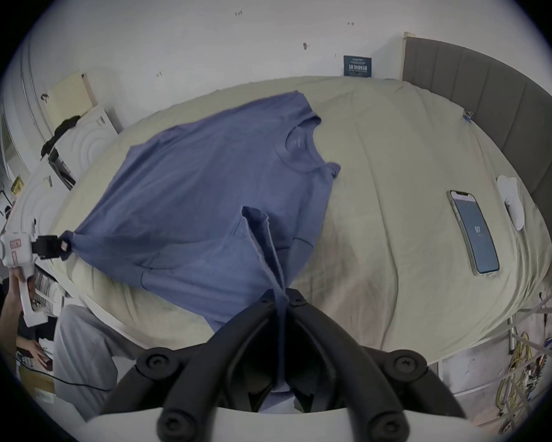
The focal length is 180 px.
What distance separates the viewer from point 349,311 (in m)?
0.15

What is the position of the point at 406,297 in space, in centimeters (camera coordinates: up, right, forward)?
(-8.0, 13.3, 13.8)

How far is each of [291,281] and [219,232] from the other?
10.5cm

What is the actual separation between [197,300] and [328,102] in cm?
53.1

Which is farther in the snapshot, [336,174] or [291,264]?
[336,174]

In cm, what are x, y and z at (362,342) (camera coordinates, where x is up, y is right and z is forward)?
(-11.5, 7.9, 12.8)

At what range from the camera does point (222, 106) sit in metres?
0.54

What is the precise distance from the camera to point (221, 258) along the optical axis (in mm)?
182

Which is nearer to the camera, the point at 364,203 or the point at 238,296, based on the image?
the point at 238,296

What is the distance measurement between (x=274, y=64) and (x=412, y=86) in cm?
74.8

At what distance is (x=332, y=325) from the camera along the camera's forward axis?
0.226 ft

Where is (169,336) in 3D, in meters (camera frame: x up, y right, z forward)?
(-0.138, -0.129, 0.158)

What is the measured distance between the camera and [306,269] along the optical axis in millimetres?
178

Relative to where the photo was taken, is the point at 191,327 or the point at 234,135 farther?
the point at 234,135

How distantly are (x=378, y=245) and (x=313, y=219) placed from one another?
0.08m

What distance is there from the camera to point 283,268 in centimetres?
17.2

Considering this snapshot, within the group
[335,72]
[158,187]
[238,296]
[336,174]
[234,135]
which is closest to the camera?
[238,296]

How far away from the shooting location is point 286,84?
0.61m

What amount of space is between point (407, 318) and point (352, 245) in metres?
0.10

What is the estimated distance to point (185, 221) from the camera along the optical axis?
0.750ft

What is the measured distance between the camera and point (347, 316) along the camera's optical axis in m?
0.14

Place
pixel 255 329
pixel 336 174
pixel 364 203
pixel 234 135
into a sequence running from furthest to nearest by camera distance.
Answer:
pixel 234 135 → pixel 336 174 → pixel 364 203 → pixel 255 329

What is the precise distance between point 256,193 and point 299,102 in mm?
280
